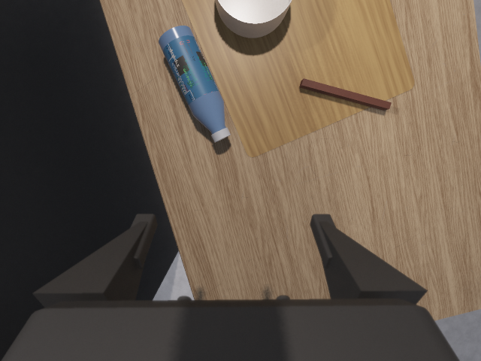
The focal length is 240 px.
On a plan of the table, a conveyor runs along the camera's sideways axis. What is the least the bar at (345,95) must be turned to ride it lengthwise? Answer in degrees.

14°.

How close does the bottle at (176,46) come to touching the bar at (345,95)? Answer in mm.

132 mm.

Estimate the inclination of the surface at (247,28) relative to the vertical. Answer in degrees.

1°.

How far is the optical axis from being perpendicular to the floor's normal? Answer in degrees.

82°.

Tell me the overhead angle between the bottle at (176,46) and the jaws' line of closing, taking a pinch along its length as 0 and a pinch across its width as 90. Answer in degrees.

65°.

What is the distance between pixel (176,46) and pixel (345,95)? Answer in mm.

279 mm.

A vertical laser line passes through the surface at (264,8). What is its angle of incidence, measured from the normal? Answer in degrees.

0°.

